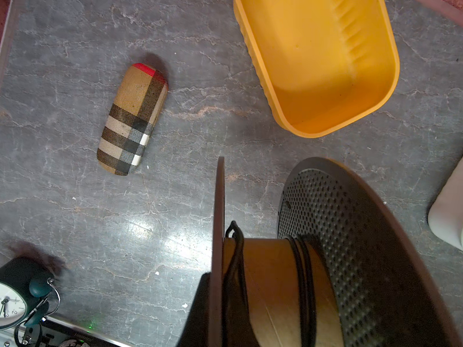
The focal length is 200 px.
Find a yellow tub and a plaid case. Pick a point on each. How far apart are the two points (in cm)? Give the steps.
Yellow tub: pixel (321, 47), depth ≈ 30.2 cm
Plaid case: pixel (142, 89), depth ≈ 27.8 cm
Difference across the image ≈ 27.7 cm
Depth difference = 30.2 - 27.8 = 2.4 cm
Straight-line distance = √(difference across the image² + depth difference²) = √(27.7² + 2.4²) = 27.8 cm
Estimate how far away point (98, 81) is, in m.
0.308
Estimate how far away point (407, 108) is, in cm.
32.1
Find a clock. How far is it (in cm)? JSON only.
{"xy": [11, 294], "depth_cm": 30.1}
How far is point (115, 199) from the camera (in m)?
0.336
